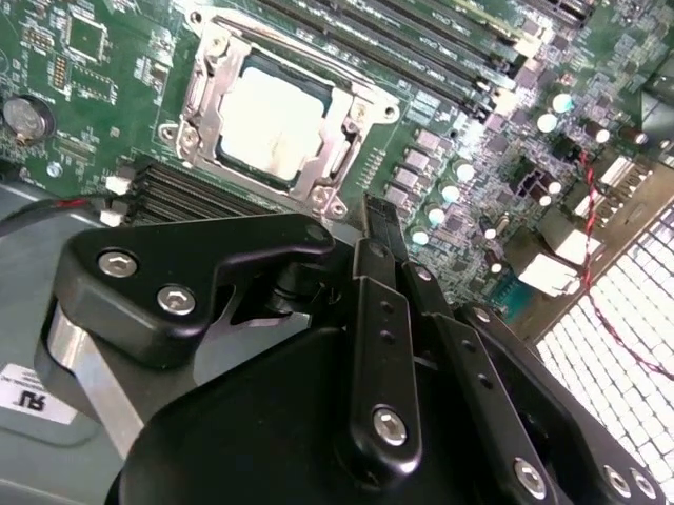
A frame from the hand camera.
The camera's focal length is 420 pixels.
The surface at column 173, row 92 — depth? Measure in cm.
Close to 19.7 centimeters.
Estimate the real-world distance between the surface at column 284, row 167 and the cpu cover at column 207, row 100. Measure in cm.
It comes to 4.6 centimeters.
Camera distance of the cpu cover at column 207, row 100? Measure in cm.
Its depth is about 19.1 centimeters.
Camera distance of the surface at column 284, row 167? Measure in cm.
Approximately 20.4 centimeters.
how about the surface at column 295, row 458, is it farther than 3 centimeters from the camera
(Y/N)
Y.
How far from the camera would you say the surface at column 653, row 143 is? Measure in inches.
I'd estimate 7.3 inches.
